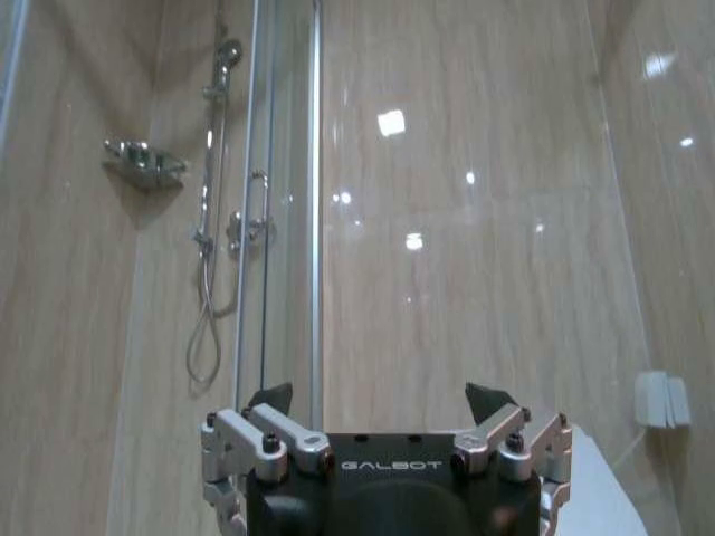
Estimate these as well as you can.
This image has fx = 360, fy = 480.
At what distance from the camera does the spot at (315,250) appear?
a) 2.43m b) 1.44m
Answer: b)
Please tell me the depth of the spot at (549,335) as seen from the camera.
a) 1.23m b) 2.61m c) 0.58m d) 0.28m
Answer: a)
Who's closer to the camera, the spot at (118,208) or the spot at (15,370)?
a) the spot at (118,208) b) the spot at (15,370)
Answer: b)
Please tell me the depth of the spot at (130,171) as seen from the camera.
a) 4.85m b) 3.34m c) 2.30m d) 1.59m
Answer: d)
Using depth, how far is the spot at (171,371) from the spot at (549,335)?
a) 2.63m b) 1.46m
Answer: b)
